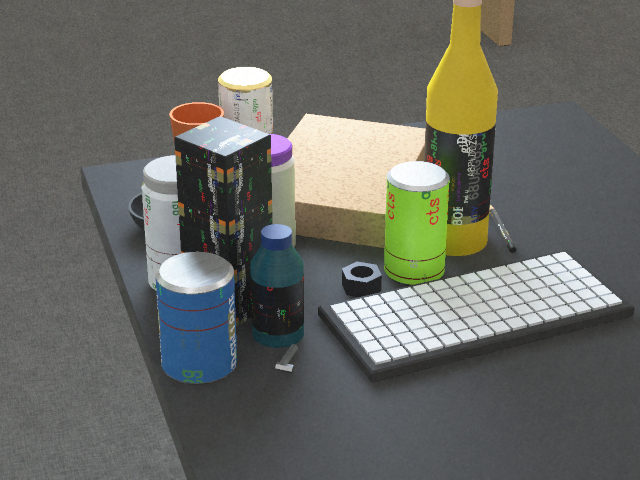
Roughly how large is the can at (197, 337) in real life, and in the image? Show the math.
True size ≈ 12.6 cm
Edges: (194, 252), (199, 384)
Size in pixels = √((199 − 194)² + (384 − 252)²) = 132 px
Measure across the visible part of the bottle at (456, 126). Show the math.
True size ≈ 7.4 cm
Edges: (425, 125), (494, 129)
Size in pixels = √((494 − 425)² + (129 − 125)²) = 69 px
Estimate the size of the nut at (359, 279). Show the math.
True size ≈ 4.2 cm
Edges: (342, 279), (381, 279)
Size in pixels = 381 − 342 = 39 px
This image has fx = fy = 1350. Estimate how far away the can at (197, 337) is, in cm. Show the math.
Distance = focal length × true size / size in pixels = 1350 × 12.6 / 132 = 128.9 cm
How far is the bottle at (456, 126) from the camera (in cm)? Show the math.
Distance = focal length × true size / size in pixels = 1350 × 7.4 / 69 = 144.8 cm
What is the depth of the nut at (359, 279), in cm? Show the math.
Distance = focal length × true size / size in pixels = 1350 × 4.2 / 39 = 145.4 cm
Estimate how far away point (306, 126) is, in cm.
171.1
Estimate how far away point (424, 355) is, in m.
1.320
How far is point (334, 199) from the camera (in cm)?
153.9
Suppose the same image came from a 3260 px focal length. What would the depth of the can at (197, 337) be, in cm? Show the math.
Distance = focal length × true size / size in pixels = 3260 × 12.6 / 132 = 311.2 cm
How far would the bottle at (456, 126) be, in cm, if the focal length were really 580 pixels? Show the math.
Distance = focal length × true size / size in pixels = 580 × 7.4 / 69 = 62.2 cm
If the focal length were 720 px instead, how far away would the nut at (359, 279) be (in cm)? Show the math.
Distance = focal length × true size / size in pixels = 720 × 4.2 / 39 = 77.5 cm
